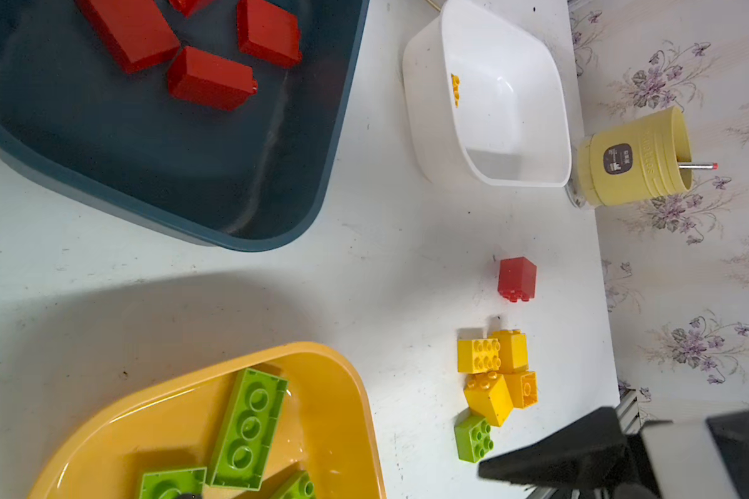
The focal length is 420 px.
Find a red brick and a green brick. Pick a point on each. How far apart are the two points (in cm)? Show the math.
Red brick: pixel (516, 279), depth ≈ 48.6 cm
Green brick: pixel (473, 436), depth ≈ 41.1 cm
Offset across the image ≈ 15.5 cm
Depth offset = 48.6 − 41.1 = 7.5 cm
Straight-line distance = √(offset across the image² + depth offset²) = √(15.5² + 7.5²) = 17.2 cm
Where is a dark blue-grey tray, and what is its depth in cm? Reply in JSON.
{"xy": [147, 163], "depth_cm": 24.2}
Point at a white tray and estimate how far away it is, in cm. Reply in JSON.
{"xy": [510, 98], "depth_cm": 55.2}
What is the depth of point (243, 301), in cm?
27.8
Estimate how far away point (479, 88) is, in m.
0.504
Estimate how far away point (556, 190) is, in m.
0.643
